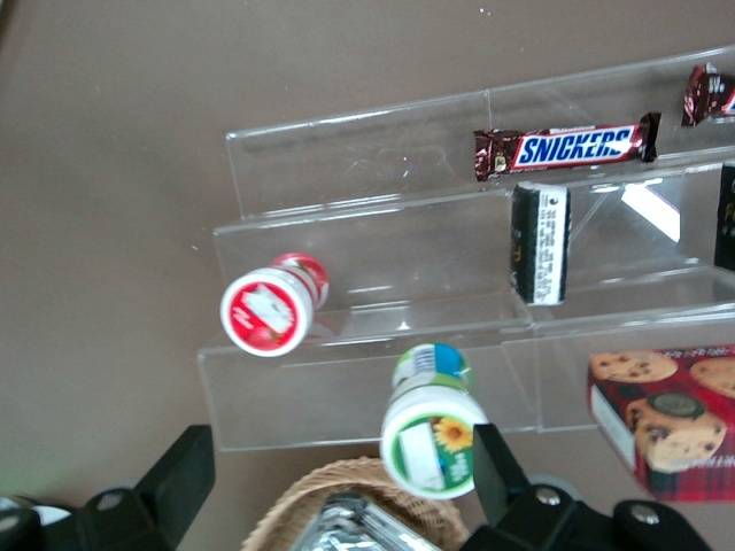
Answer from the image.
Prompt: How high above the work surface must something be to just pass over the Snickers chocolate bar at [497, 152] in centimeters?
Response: 5.0 centimeters.

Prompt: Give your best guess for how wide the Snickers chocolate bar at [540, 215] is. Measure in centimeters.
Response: 3.6 centimeters.

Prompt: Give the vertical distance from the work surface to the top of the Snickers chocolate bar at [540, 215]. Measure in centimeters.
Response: 14.3 centimeters.

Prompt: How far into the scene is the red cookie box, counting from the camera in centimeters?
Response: 21.1 centimeters.

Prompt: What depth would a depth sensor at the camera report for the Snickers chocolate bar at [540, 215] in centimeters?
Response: 27.1 centimeters.

